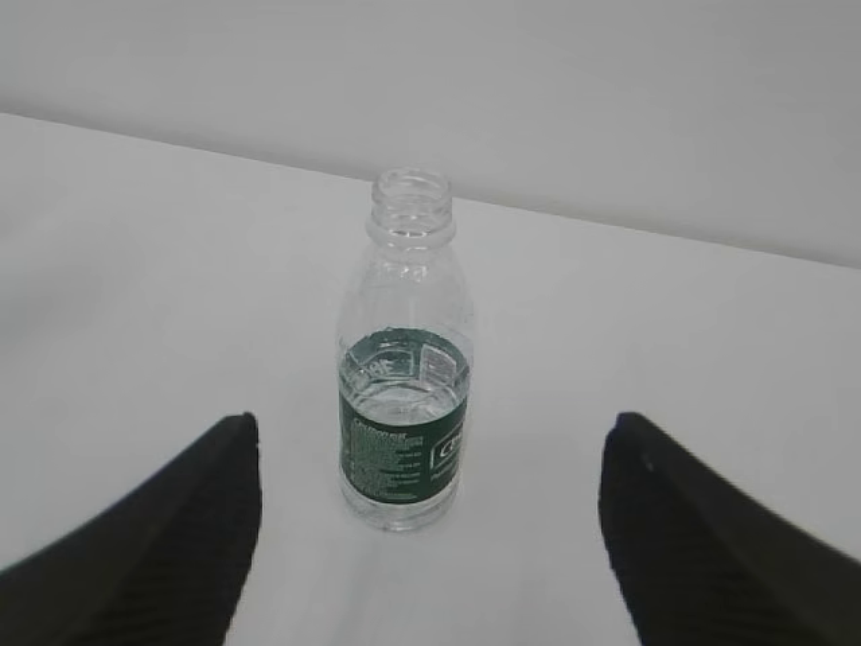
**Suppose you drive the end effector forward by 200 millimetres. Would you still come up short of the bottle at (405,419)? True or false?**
false

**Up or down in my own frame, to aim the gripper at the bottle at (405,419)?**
down

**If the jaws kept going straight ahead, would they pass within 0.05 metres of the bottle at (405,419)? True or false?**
false

